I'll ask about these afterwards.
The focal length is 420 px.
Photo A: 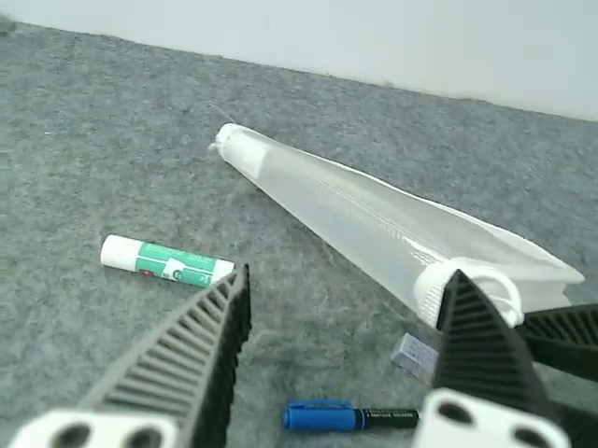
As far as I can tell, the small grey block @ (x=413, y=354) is 27.5 cm from the camera.
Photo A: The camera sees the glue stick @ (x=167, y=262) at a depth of 27.6 cm.
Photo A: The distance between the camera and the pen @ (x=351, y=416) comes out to 24.7 cm.
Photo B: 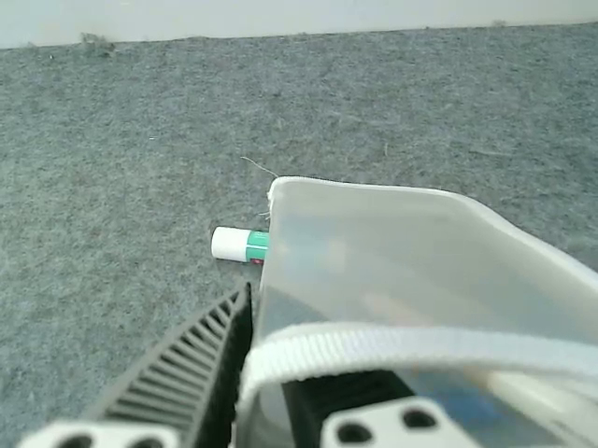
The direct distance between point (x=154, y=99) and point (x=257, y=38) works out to 10.2 cm.
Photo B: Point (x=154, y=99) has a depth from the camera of 32.1 cm.
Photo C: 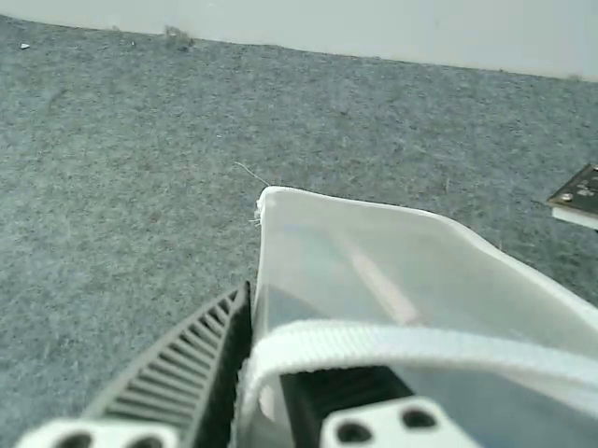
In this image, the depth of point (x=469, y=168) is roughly 28.6 cm.
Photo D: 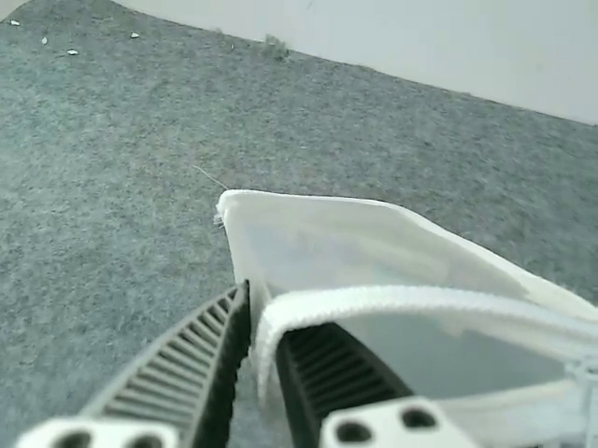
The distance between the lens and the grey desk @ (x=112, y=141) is 36.7 cm.
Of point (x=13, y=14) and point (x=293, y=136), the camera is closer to point (x=293, y=136).
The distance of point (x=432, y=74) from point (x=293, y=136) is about 18.2 cm.
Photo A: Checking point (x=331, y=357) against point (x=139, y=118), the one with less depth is point (x=331, y=357).
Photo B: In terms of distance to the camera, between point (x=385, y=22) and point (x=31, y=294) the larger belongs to point (x=385, y=22).
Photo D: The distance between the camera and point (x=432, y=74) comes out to 45.0 cm.
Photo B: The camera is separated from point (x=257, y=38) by 35.3 cm.
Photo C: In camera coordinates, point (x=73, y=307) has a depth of 23.0 cm.
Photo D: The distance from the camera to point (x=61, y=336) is 26.1 cm.
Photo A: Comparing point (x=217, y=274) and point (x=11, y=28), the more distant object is point (x=11, y=28).
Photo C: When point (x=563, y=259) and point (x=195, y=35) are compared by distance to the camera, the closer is point (x=563, y=259).
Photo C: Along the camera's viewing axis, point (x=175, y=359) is 9.5 cm out.
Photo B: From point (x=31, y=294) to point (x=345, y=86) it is 24.4 cm.
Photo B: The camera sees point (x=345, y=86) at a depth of 31.3 cm.
